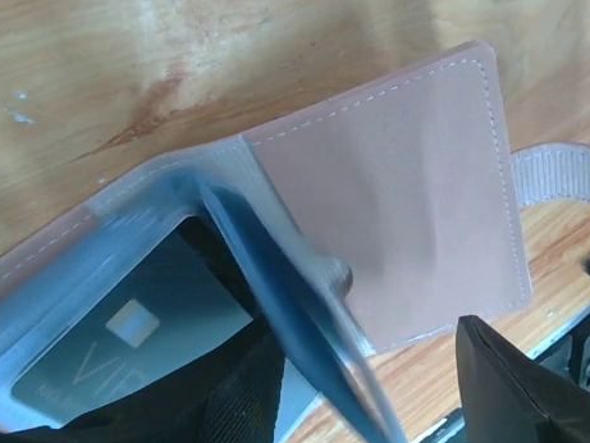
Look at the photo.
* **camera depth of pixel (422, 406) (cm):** 25
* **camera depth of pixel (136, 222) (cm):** 13
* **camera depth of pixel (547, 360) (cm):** 30
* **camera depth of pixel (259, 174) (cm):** 13
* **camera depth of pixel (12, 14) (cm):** 11
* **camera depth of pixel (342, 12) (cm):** 14
